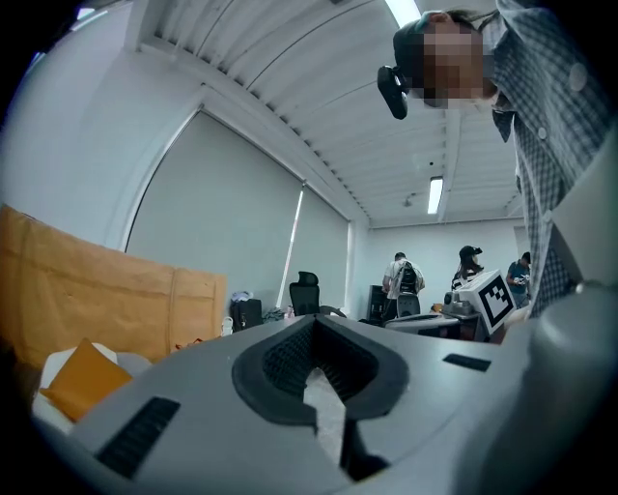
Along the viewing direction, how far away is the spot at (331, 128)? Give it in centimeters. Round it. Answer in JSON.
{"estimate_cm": 155}
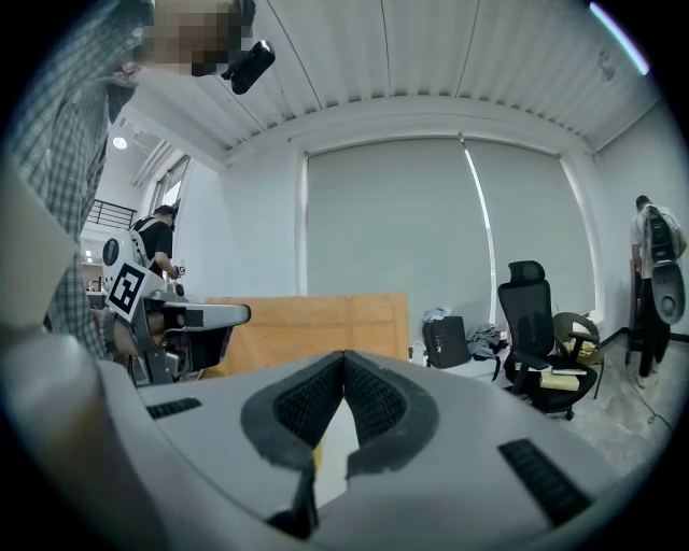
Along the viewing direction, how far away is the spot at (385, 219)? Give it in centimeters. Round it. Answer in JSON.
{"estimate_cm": 136}
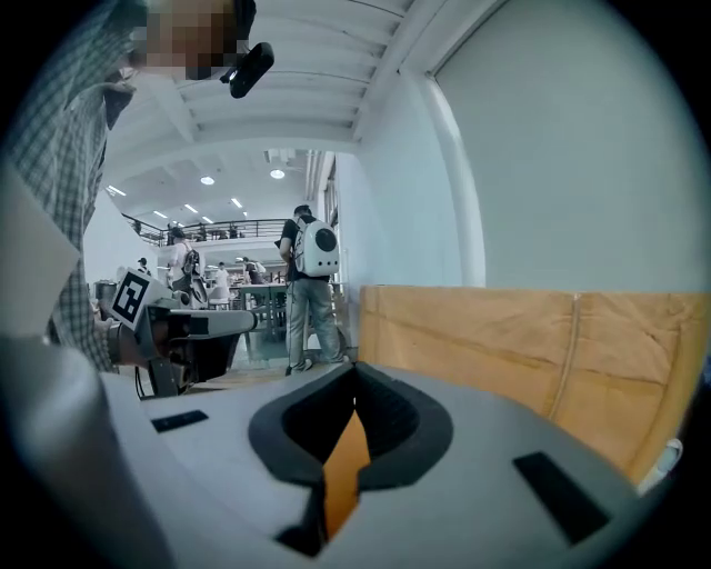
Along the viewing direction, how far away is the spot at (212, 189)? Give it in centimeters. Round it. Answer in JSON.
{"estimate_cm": 444}
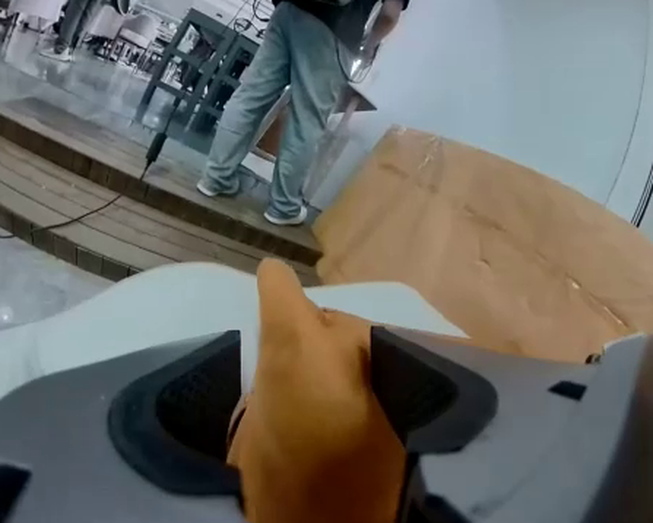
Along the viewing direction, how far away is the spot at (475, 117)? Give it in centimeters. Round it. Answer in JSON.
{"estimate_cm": 77}
